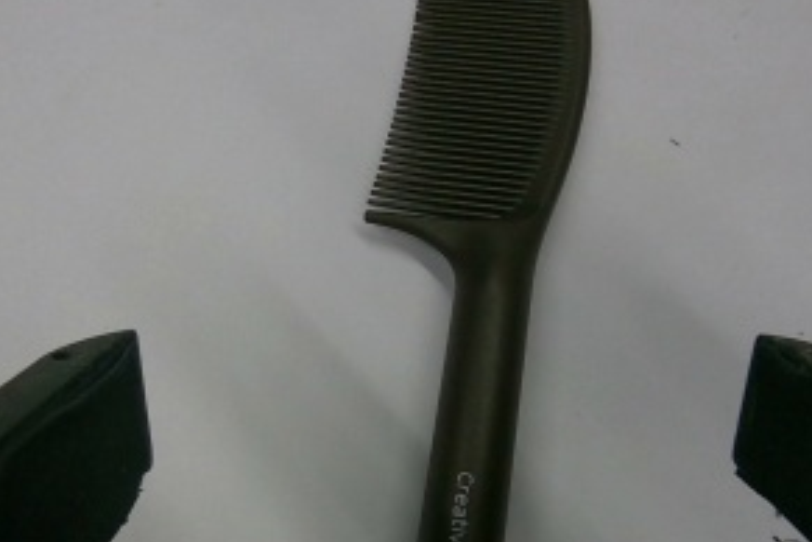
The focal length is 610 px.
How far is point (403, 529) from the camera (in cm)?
14.4
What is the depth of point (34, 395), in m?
0.07
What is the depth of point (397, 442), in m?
0.15
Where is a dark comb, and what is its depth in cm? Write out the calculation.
Pixel: (495, 79)
Edges: (404, 78), (578, 121)
Size in pixels = √((578 − 404)² + (121 − 78)²) = 179 px
Actual size ≈ 4.9 cm
Distance = focal length × actual size ÷ size in pixels = 610 × 4.9 ÷ 179 = 16.7 cm
